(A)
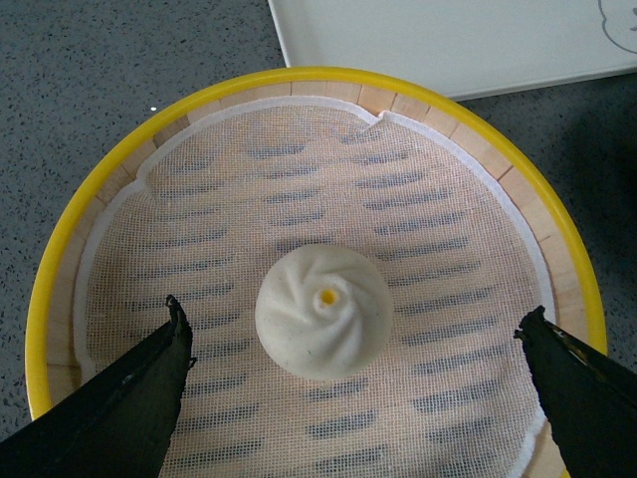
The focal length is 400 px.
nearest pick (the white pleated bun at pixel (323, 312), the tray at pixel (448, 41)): the white pleated bun
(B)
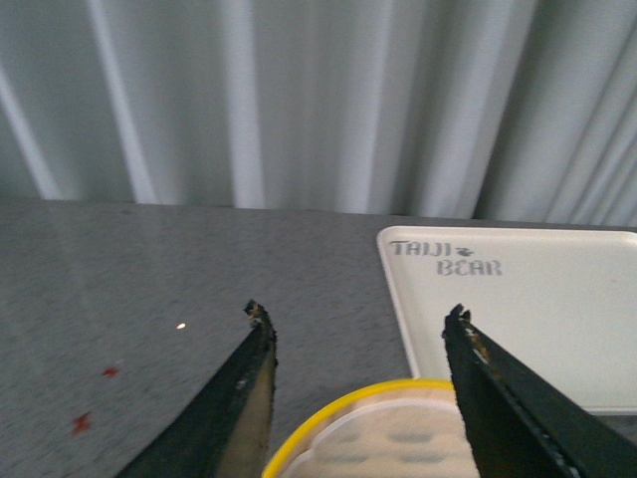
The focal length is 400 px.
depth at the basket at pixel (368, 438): 0.258m
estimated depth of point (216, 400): 0.069m
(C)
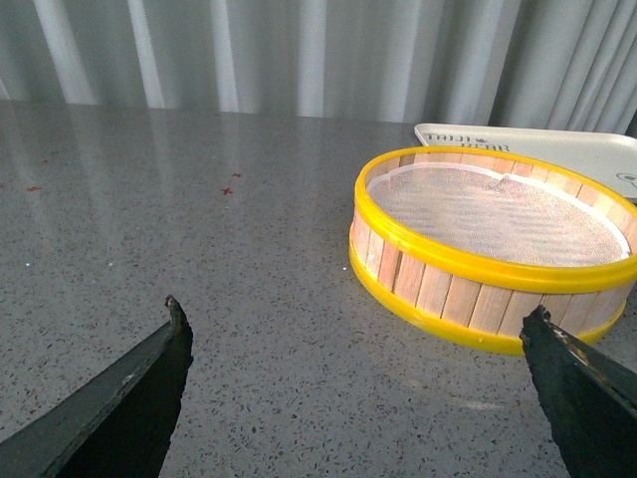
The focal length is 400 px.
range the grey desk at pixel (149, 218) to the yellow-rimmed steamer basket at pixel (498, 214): 0.333m
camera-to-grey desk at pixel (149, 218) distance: 0.390m
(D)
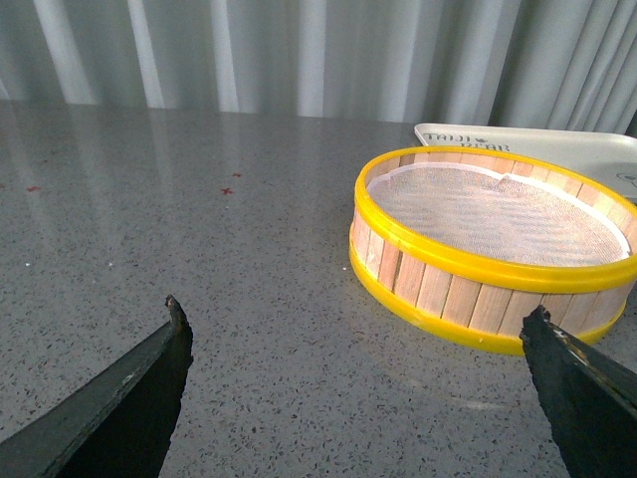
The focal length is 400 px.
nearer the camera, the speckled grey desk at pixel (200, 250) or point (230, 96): the speckled grey desk at pixel (200, 250)
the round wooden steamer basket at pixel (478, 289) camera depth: 0.239m
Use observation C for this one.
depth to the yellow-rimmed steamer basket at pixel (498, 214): 0.367m
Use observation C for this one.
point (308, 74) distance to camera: 0.693m
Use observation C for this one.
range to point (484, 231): 0.338m
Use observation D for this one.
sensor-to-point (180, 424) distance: 0.204m
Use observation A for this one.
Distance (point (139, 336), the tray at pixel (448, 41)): 0.277m
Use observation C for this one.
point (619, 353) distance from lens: 0.263m
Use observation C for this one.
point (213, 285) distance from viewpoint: 0.303m
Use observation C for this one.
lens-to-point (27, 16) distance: 0.680m
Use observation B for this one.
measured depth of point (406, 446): 0.259m
